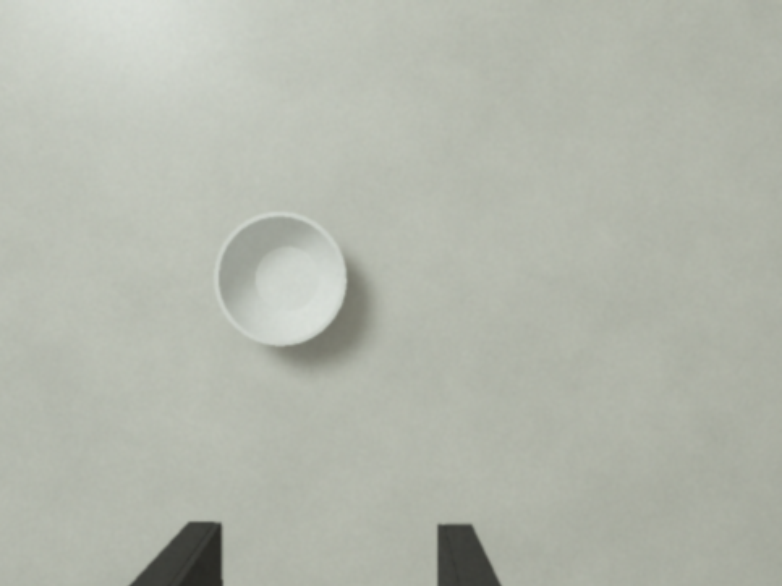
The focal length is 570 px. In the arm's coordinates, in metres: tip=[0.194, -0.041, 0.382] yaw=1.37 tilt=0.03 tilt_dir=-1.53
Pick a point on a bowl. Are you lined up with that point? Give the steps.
Bowl: at (280, 279)
Going straight down, the gripper lands at: (382, 353)
Error right in the picture ≈ -0.076 m
Error up in the picture ≈ 0.056 m
Picture right, in the arm's axes = (cos(yaw), sin(yaw)) = (cos(1.37), sin(1.37)) = (0.199, 0.980)
Picture up, in the arm's axes = (-sin(yaw), cos(yaw)) = (-0.980, 0.199)
Move = error right × picture right + error up × picture up = -0.076 × (0.199, 0.980) + 0.056 × (-0.980, 0.199) = (-0.070, -0.063) m
Target = tip + move = (0.194, -0.041) + (-0.070, -0.063) = (0.124, -0.104) m
Distance to move = √((-0.070)² + (-0.063)²) = 0.094 m
Lined up (within 0.02 m)? 0.094 ≥ 0.02, so no
